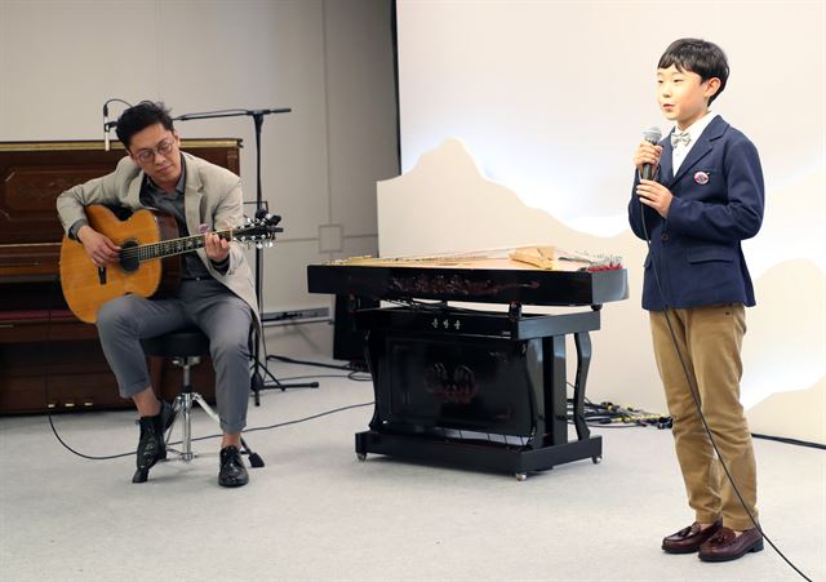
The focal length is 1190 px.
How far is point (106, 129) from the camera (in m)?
5.246
